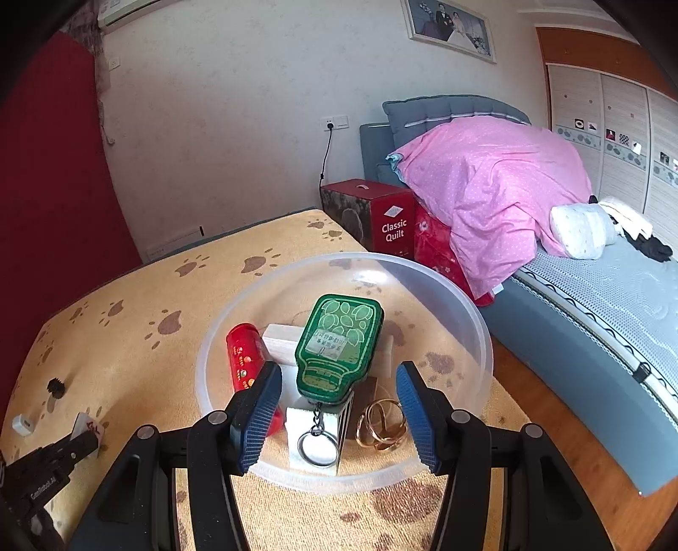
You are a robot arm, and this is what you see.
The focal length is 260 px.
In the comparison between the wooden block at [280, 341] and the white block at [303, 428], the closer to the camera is the white block.
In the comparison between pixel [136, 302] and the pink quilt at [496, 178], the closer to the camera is pixel [136, 302].
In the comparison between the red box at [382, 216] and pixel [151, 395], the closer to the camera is pixel [151, 395].
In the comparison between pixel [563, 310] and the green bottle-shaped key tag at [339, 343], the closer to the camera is the green bottle-shaped key tag at [339, 343].
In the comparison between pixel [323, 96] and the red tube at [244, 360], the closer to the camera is the red tube at [244, 360].
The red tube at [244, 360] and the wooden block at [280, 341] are 3 centimeters apart.
